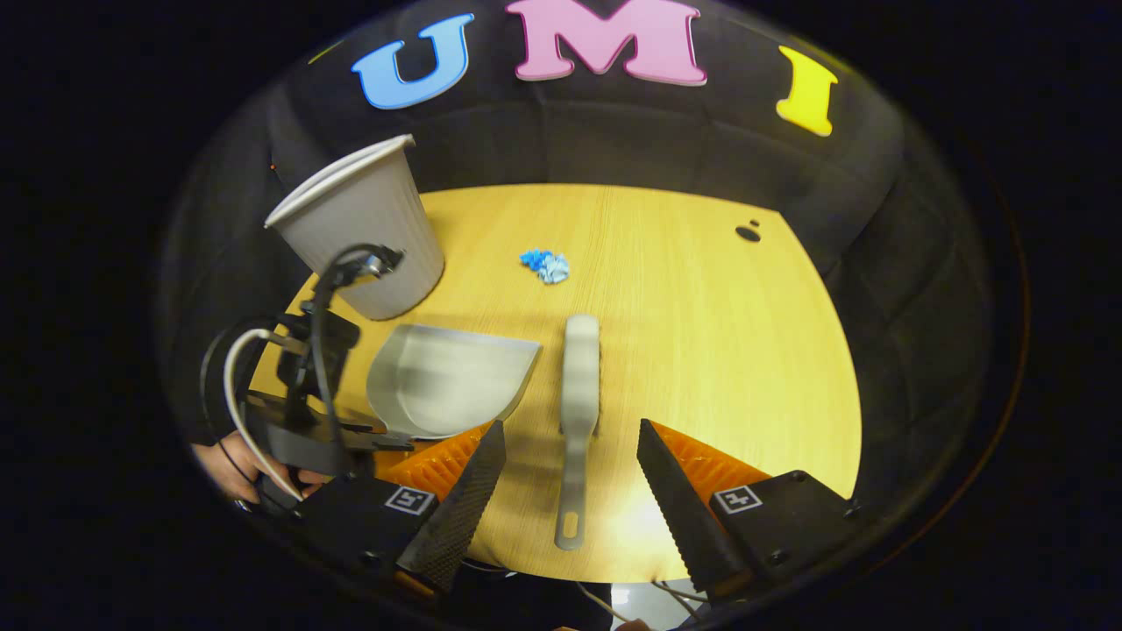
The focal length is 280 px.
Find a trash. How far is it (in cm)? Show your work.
Location: (545, 265)
Endpoints: (522, 264), (569, 269)
Size in pixels = sqrt((569 - 522)^2 + (269 - 264)^2) = 47 px
True size: about 7.0 cm
Distance = focal length * true size / size in pixels = 280 * 7.0 / 47 = 41.7 cm
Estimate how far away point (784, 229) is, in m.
0.448
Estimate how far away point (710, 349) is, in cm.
30.3
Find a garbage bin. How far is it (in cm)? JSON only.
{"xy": [368, 237], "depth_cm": 24.1}
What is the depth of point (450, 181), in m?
0.582
